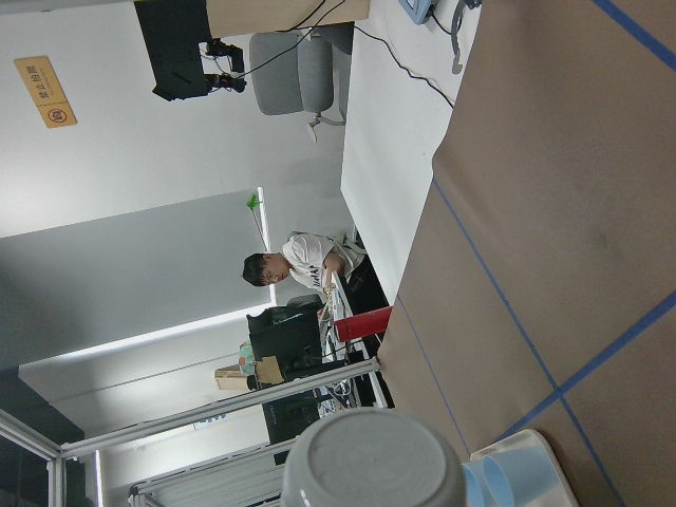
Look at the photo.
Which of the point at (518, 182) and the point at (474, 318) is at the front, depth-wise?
the point at (518, 182)
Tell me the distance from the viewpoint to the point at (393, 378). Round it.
approx. 137 centimetres
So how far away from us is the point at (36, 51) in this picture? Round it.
approx. 231 centimetres
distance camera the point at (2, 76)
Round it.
approx. 235 centimetres
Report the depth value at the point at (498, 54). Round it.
approx. 60 centimetres
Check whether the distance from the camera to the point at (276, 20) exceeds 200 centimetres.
no
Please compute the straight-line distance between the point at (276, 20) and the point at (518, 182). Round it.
approx. 82 centimetres
